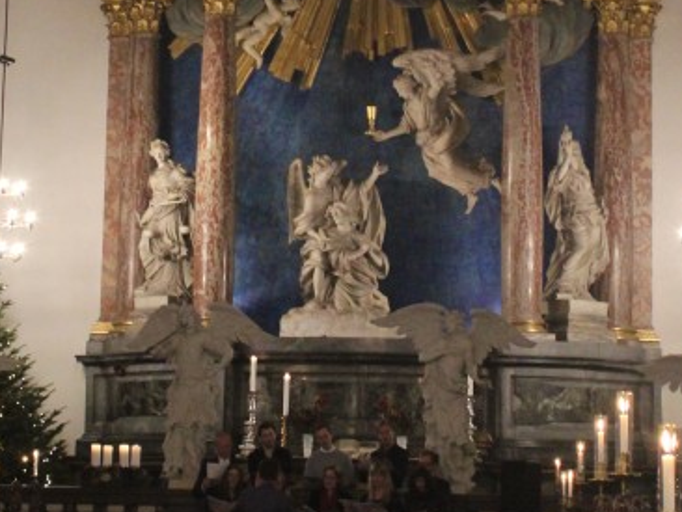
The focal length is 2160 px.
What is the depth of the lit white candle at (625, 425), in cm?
946.1
